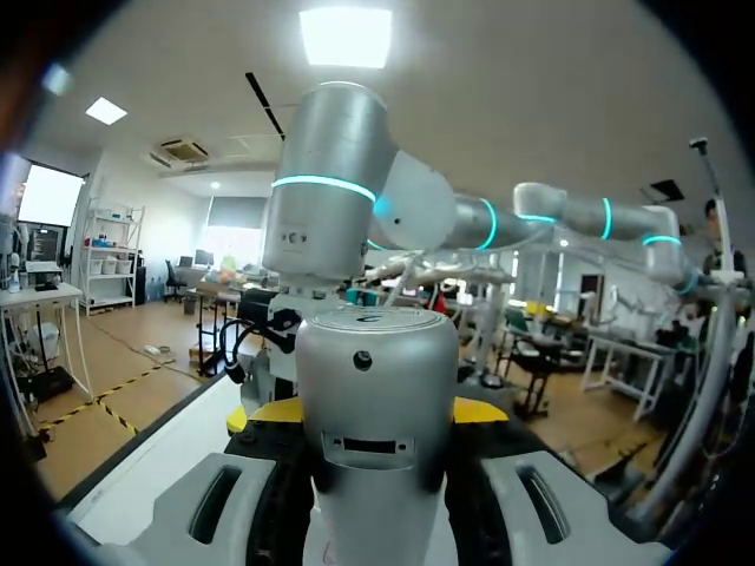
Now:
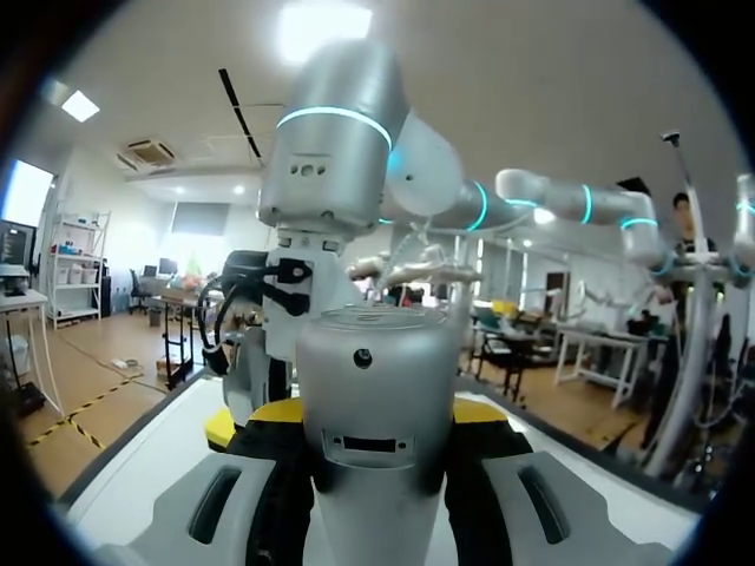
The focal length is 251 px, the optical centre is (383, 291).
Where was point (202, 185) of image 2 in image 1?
[237, 180]
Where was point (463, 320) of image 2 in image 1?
[492, 321]
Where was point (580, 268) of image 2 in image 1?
[614, 272]
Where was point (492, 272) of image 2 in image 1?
[526, 273]
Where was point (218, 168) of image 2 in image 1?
[253, 164]
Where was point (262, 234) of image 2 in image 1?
hidden
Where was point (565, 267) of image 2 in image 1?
[600, 269]
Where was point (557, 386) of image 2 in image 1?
[583, 392]
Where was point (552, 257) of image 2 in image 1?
[587, 259]
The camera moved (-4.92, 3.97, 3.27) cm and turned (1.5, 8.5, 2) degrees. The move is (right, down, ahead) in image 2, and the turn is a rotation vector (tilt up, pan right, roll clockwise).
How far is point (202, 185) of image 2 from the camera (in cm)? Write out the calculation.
Match in image 1: (237, 180)
Lens distortion: too large to triangulate
Estimated depth: about 331.3 cm
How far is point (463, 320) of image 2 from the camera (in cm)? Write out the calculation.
Match in image 1: (492, 321)
Lens distortion: too large to triangulate
Estimated depth: about 217.0 cm
